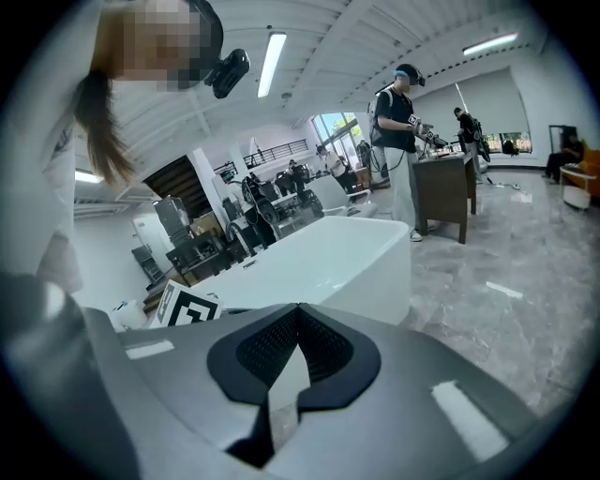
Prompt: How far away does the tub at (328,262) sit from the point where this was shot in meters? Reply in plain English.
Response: It's roughly 1.10 meters from the lens.

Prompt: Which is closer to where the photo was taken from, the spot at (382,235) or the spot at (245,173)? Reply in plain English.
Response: I'd say the spot at (382,235).

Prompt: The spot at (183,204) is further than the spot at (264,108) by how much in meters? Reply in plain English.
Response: by 0.60 meters

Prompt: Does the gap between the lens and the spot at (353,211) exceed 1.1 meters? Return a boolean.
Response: True

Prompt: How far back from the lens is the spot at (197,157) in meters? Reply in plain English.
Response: The camera is 2.55 meters from the spot at (197,157).

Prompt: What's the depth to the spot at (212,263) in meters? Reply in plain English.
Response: Roughly 2.69 meters from the viewpoint.

